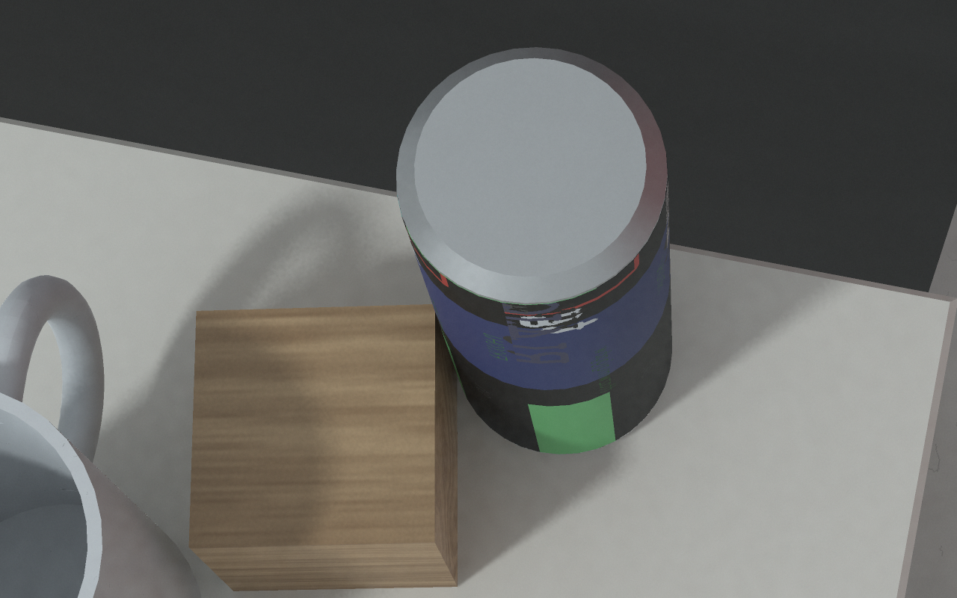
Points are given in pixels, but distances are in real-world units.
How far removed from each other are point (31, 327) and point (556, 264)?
122mm

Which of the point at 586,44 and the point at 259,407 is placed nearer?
the point at 259,407

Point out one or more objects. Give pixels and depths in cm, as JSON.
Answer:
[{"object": "cube", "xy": [324, 448], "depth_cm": 53.3}]

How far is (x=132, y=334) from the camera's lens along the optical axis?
0.603m

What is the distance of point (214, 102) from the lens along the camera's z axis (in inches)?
40.09

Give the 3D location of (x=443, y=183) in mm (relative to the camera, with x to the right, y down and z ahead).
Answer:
(-7, -22, 464)

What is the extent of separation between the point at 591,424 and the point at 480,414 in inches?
1.37

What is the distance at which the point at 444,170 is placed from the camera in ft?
1.526

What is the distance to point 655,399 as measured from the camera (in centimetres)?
57.7

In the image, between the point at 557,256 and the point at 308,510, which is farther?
the point at 308,510

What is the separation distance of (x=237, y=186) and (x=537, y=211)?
16.8 centimetres

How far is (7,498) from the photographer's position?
0.572 meters

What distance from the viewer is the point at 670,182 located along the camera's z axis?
38.81 inches

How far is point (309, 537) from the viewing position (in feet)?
1.731

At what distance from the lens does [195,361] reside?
54.2 cm

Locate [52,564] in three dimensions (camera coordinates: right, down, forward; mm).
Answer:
(-103, 64, 583)

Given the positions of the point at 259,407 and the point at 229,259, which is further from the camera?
the point at 229,259

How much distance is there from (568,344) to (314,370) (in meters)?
0.074
